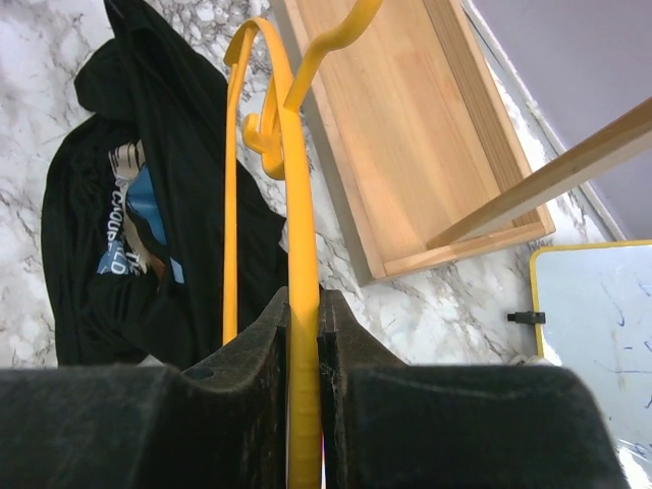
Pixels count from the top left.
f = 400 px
> Now determine: the surface at 153,286 or the surface at 637,277, which is farther from the camera?
A) the surface at 637,277
B) the surface at 153,286
A
> How far is the t-shirt at 123,204 away from the surface at 129,197? A rough figure will do.
0.01 meters.
> camera to the t-shirt at 123,204 distance pls
A) 0.21 meters
B) 0.41 meters
C) 0.81 meters
D) 1.59 meters
B
> Length of the straight line joining the surface at 153,286 and the surface at 262,299?
A) 0.18 meters
B) 0.10 meters
B
